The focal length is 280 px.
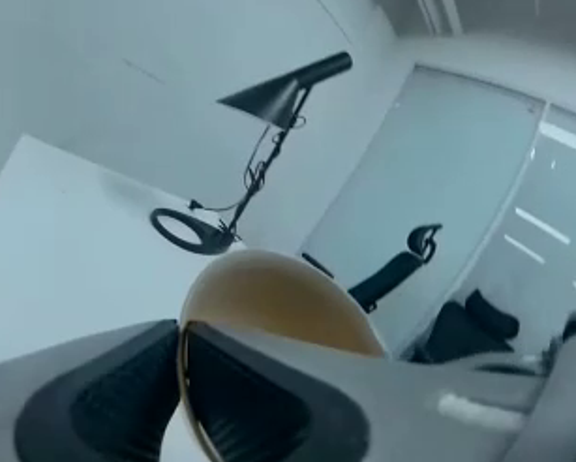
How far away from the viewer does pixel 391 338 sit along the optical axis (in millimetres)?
1943

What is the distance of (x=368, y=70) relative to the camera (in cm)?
219.8

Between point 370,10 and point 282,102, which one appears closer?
point 282,102

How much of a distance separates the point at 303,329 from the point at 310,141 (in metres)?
2.02

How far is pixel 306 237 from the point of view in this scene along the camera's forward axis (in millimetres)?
2529

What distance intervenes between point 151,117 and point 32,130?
2.094 feet

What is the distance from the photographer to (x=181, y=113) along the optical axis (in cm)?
139.5

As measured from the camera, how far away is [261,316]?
0.528ft

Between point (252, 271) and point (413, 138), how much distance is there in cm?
237.6

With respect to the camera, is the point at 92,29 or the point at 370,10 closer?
the point at 92,29

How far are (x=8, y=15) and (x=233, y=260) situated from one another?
1.51m

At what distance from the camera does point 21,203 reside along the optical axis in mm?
255

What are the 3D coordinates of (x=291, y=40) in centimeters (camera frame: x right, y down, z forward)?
(10.2, -119.8, 162.2)

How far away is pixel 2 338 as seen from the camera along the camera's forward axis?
13.8 centimetres

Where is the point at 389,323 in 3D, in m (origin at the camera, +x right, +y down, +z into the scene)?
(0.688, 0.613, 1.980)

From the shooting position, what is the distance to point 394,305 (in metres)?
1.99

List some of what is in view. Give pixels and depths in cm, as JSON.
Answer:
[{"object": "bowl", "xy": [297, 295], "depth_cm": 16.9}]

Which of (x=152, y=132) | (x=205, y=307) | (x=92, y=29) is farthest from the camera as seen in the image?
(x=152, y=132)
